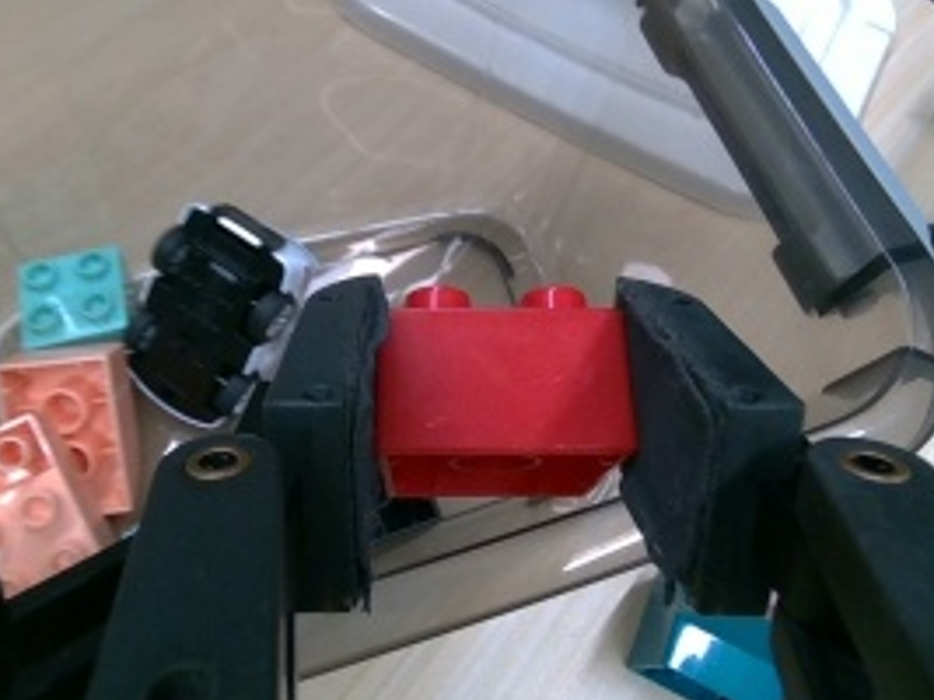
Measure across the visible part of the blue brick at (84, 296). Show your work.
Real size: about 3.3 cm
Opposite edges: (17, 304), (125, 292)
Size in the image = sqrt((125 - 17)^2 + (304 - 292)^2) = 109 px
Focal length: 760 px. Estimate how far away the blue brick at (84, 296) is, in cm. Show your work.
Distance from the camera = focal length * real size / size in the image = 760 * 3.3 / 109 = 23.0 cm
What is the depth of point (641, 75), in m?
0.210
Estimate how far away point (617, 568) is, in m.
0.113
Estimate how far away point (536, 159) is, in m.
0.311
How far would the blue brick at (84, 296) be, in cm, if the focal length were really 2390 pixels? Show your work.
Distance from the camera = focal length * real size / size in the image = 2390 * 3.3 / 109 = 72.4 cm
